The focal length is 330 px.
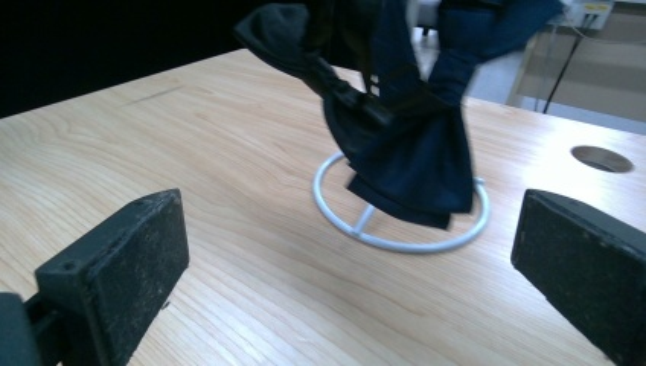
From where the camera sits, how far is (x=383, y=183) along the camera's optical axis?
13.9 cm

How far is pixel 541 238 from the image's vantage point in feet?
0.264

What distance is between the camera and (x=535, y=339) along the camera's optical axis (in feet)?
0.559

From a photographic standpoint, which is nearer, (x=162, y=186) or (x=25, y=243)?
(x=25, y=243)

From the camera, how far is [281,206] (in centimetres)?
24.7

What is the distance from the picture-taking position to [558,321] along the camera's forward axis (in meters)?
0.179

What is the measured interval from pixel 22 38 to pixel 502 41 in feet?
3.725

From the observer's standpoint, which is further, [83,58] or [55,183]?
[83,58]

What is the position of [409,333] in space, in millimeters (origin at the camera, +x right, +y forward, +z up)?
(44, 168, -77)

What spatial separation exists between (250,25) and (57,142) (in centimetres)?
26.8

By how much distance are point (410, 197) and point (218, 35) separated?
4.552 feet

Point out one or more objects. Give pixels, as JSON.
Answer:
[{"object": "bow ties", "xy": [402, 138]}]

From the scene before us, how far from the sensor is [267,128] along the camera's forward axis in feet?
1.142

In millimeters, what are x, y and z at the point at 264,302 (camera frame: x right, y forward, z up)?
(-32, 183, -67)

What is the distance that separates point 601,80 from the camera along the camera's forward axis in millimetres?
1135

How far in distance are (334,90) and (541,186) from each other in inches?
8.33

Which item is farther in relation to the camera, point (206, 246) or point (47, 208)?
point (47, 208)

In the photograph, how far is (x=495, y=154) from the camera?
0.314 meters
